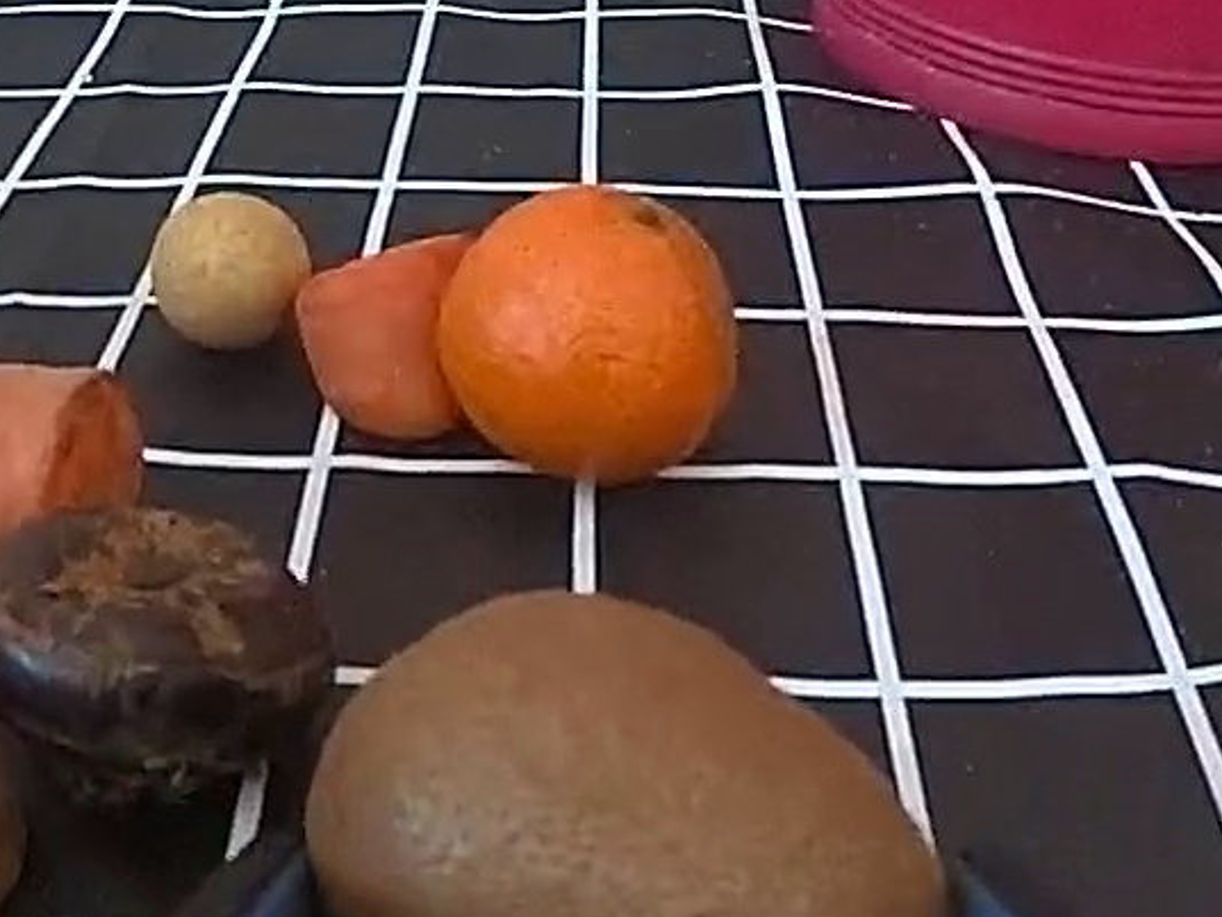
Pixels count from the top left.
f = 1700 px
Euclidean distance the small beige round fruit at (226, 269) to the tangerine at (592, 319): 6.8 cm
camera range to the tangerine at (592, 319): 23.0 cm
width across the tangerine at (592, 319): 4.2 cm
